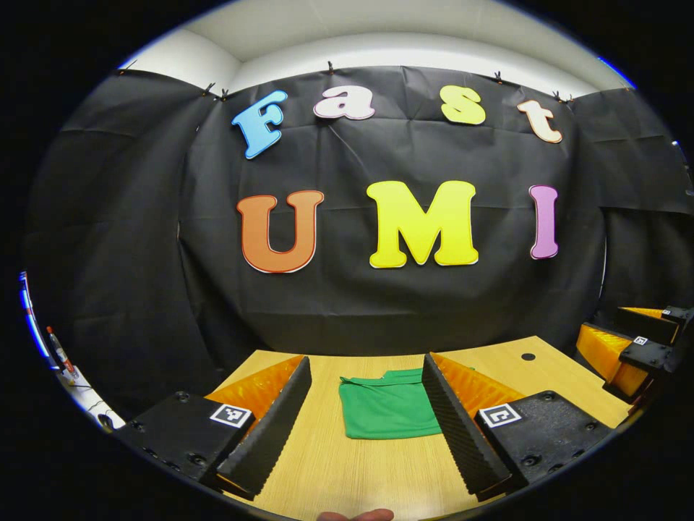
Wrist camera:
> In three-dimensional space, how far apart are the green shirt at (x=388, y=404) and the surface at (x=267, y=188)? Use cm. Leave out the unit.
82.4
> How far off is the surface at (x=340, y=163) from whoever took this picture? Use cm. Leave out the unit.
70.5
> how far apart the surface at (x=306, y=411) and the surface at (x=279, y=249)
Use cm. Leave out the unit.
55.5
